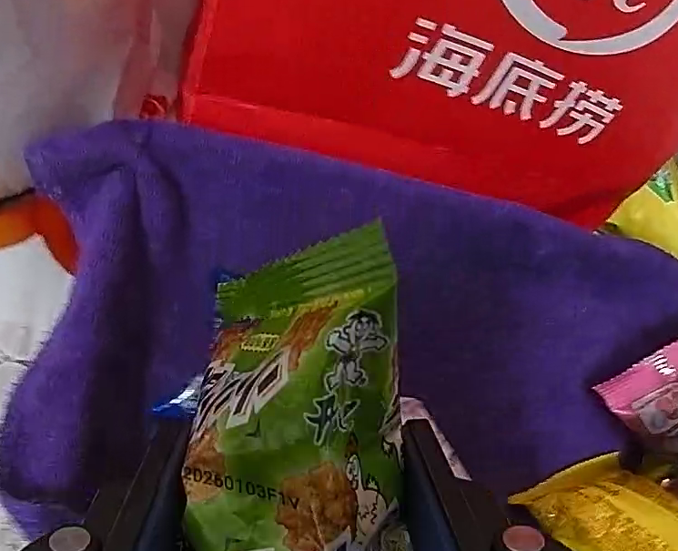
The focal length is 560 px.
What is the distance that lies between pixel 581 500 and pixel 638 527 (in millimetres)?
25

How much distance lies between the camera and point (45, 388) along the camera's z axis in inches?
5.01

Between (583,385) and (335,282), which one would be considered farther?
(583,385)

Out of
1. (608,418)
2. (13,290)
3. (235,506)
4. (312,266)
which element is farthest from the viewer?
(608,418)

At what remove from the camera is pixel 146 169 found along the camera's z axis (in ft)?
0.572

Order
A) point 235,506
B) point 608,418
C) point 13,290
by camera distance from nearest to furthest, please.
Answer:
point 235,506
point 13,290
point 608,418

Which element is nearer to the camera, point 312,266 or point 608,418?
point 312,266

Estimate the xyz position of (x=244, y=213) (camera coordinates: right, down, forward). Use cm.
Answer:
(-3.4, -2.3, 20.1)

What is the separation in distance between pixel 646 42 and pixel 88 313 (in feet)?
0.683

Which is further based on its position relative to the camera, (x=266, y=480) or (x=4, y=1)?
(x=4, y=1)

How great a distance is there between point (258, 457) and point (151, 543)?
0.89 inches

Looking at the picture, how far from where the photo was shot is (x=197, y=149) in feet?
0.617

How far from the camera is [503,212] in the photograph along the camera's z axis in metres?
0.235

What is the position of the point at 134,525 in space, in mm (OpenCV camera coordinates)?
(-31, 38, 76)

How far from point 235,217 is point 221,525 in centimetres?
13.2

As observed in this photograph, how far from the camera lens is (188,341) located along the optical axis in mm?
169

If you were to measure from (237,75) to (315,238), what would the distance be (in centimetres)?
6.9

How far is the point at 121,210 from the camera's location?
0.164 metres

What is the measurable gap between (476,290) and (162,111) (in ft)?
0.521

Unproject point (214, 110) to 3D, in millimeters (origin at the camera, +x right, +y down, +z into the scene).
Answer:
(-43, -59, 189)

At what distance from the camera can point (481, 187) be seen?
0.233 metres

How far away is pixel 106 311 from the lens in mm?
146

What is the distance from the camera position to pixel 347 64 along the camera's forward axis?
17.9cm
